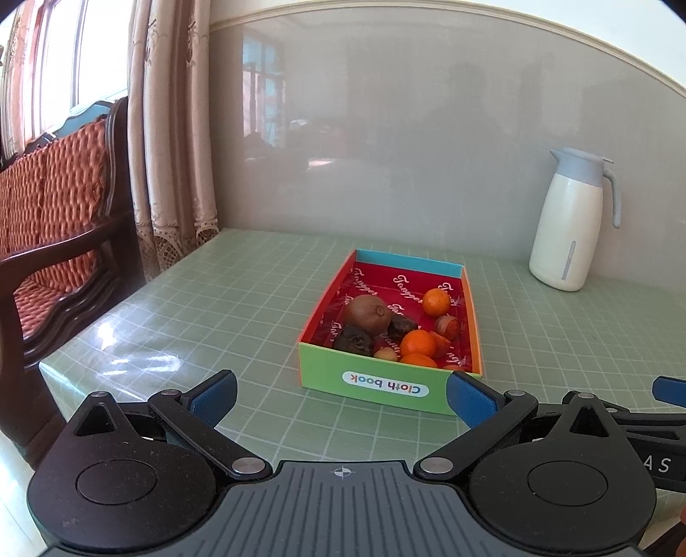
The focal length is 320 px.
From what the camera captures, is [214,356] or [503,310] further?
[503,310]

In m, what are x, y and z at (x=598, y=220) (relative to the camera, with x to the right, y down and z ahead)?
(0.462, -0.136, 0.431)

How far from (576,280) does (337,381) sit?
0.489m

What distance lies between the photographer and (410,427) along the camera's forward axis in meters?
0.259

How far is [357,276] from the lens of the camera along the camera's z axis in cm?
48.2

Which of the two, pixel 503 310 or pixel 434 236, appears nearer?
pixel 503 310

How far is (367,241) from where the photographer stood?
651mm

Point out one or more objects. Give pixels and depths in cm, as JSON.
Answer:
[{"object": "fruits", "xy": [413, 340], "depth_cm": 31.5}, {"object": "shallow open cardboard box", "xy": [388, 387], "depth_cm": 26.9}, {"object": "green tabletop", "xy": [214, 308], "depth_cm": 41.2}, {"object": "brown kiwi", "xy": [368, 314], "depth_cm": 33.4}]

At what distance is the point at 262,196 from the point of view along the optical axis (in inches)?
27.56

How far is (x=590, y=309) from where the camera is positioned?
1.448 feet

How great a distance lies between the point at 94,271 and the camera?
0.646 m

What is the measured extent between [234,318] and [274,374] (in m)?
0.117

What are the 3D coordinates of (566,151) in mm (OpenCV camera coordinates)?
(390, -253, 418)

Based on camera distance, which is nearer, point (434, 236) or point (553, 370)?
point (553, 370)

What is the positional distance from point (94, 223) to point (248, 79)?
49.9 centimetres

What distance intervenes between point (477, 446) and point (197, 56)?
78.3 centimetres

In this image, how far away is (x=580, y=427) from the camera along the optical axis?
0.243ft

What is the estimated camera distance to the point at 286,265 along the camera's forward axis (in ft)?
1.762
